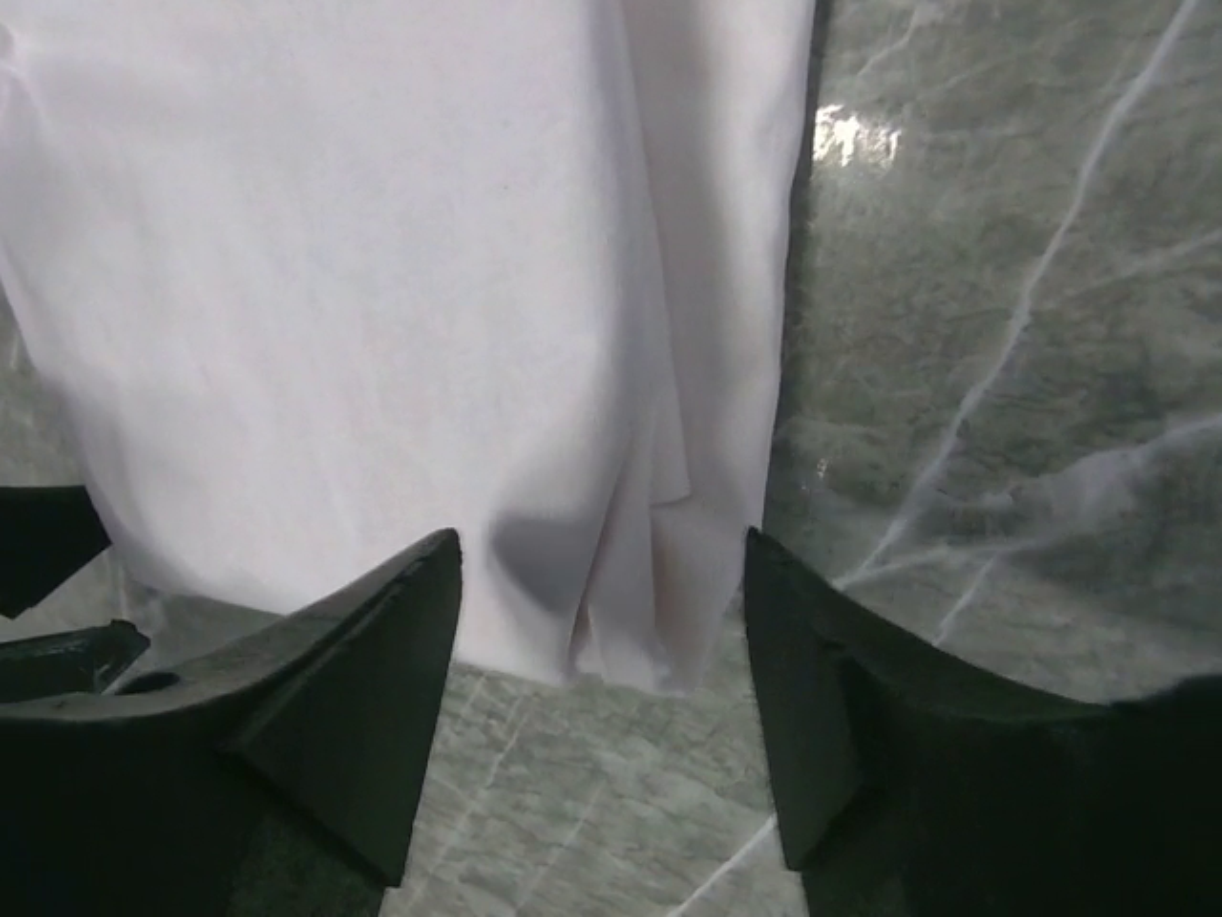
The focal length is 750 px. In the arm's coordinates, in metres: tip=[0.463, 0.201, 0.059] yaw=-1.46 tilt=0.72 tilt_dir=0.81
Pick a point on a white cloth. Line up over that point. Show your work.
White cloth: pixel (367, 276)
Going straight down, the gripper lands at: (612, 537)
Gap right in the image ~ -0.070 m
Gap up in the image ~ 0.048 m
Image right, in the arm's axes = (cos(yaw), sin(yaw)) = (cos(-1.46), sin(-1.46)) = (0.111, -0.994)
Image up, in the arm's axes = (-sin(yaw), cos(yaw)) = (0.994, 0.111)
Move = gap right * image right + gap up * image up = -0.070 * (0.111, -0.994) + 0.048 * (0.994, 0.111) = (0.040, 0.075) m
Goal = tip + move = (0.463, 0.201) + (0.040, 0.075) = (0.503, 0.276) m
Distance to move = sqrt(0.040**2 + 0.075**2) = 0.085 m
Lined up before moving (within 0.02 m)? 0.085 >= 0.02, so no
